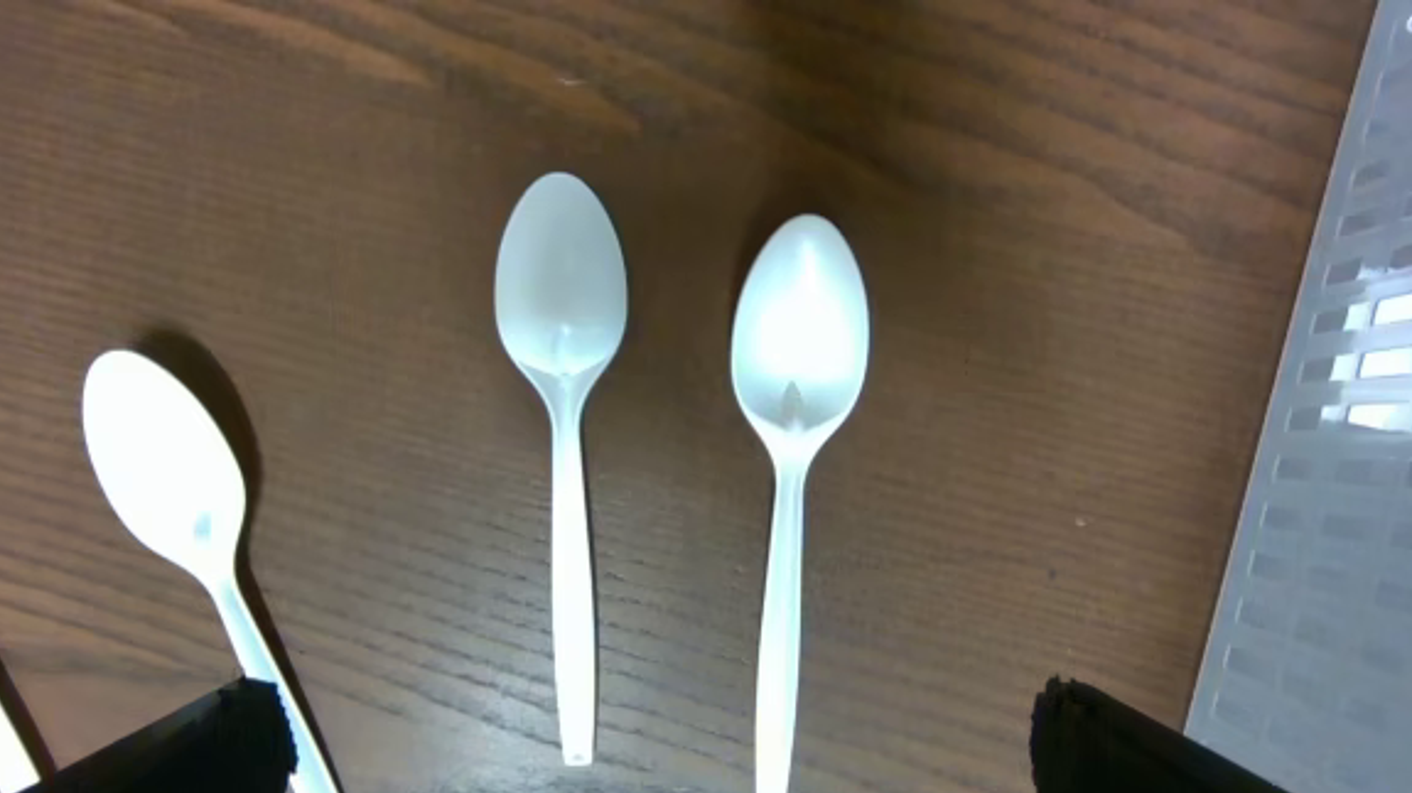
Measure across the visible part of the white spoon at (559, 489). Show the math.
Real span ≈ 16.4 cm
Edge pixels: (559, 175), (559, 740)
Span in pixels = 740 − 175 = 565 px
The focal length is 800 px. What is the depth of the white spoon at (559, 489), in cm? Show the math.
Depth = focal length × real span / span in pixels = 800 × 16.4 / 565 = 23.2 cm
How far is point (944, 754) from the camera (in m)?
0.23
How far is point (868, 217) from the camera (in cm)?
23.0
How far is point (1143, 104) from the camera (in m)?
0.23
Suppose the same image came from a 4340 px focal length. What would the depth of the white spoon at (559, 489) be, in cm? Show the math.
Depth = focal length × real span / span in pixels = 4340 × 16.4 / 565 = 126.0 cm
